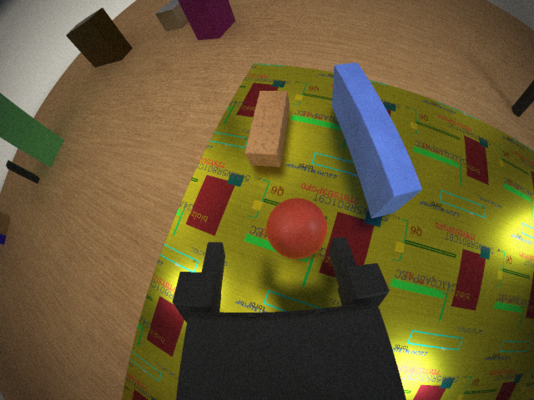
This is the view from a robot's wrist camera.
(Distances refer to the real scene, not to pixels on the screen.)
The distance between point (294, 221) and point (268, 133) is 11.3 cm.
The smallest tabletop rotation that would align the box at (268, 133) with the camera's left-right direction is 81°.
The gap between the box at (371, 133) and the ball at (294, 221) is 5.2 cm.
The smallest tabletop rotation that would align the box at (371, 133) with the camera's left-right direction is 81°.
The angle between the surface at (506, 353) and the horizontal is 0°.
